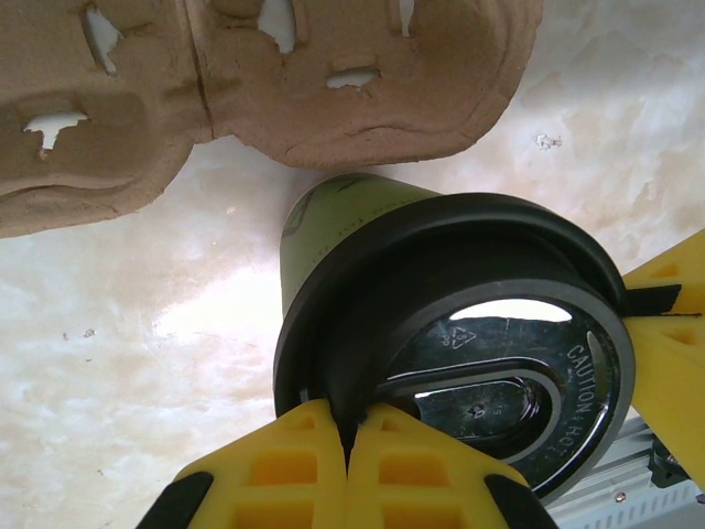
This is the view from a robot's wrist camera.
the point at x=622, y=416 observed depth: 9.9 cm.
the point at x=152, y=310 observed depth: 19.4 cm.
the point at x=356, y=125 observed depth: 14.3 cm.
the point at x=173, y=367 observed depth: 20.7 cm.
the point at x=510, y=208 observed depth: 8.6 cm.
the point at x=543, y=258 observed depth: 8.8 cm.
